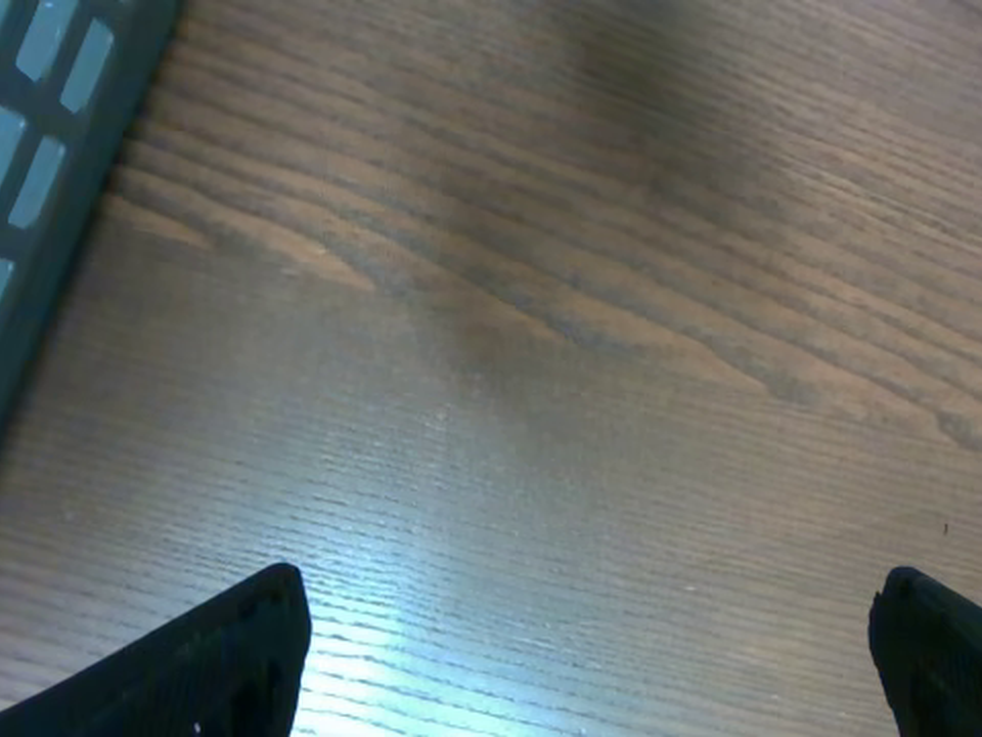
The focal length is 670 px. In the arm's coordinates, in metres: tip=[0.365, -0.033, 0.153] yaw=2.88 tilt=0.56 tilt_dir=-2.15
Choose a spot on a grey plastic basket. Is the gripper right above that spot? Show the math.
Grey plastic basket: at (37, 62)
Spot straight below the gripper: (501, 486)
Offset right in the picture ≈ -0.124 m
Offset up in the picture ≈ 0.115 m
Picture right, in the arm's axes = (cos(yaw), sin(yaw)) = (cos(2.88), sin(2.88)) = (-0.966, 0.259)
Picture up, in the arm's axes = (-sin(yaw), cos(yaw)) = (-0.259, -0.966)
Move = offset right × picture right + offset up × picture up = -0.124 × (-0.966, 0.259) + 0.115 × (-0.259, -0.966) = (0.090, -0.143) m
Target = tip + move = (0.365, -0.033) + (0.090, -0.143) = (0.455, -0.176) m
Length of the move = √(0.090² + (-0.143)²) = 0.169 m
Lined up (within 0.02 m)? 0.169 ≥ 0.02, so no
